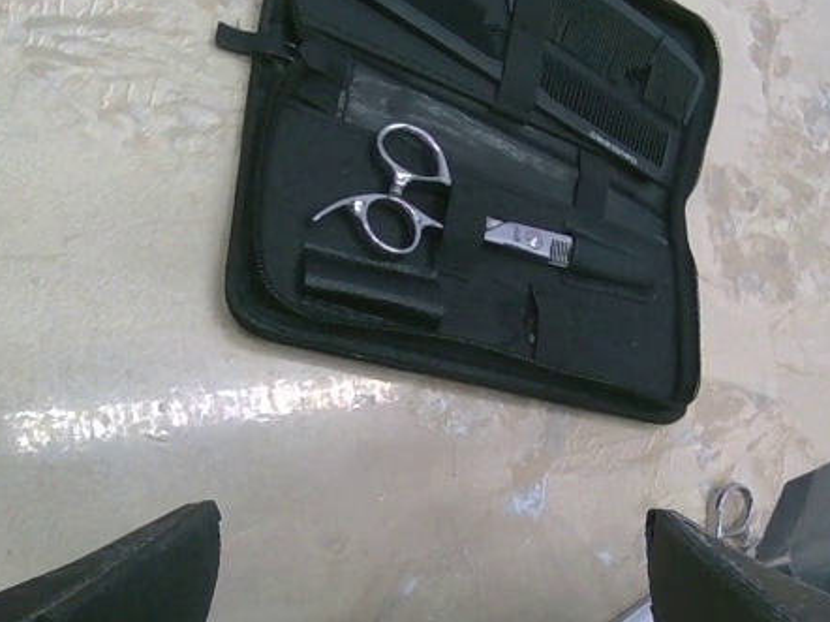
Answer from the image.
Query: In this image, how far are the gripper's fingertips from the black case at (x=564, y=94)?
Result: About 9.7 inches.
Query: With a tolerance of 2 inches, is the gripper pointed at the scissors at (x=543, y=245)?
Result: No.
Query: Forward distance along the tool axis, fingertips to the scissors at (x=543, y=245)?
Result: About 6.9 inches.
